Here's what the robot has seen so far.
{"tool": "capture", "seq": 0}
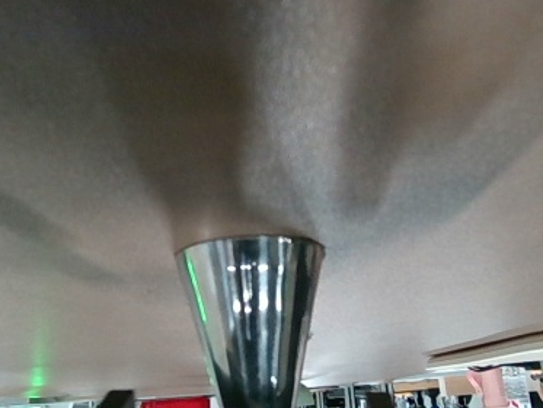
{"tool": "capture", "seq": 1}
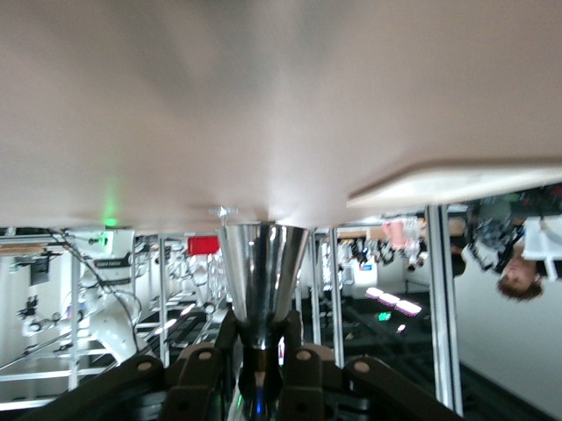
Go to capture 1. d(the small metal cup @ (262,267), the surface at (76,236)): 51.7 inches
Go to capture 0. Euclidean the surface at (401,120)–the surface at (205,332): 3.3 inches
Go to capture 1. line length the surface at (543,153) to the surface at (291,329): 14.6 inches
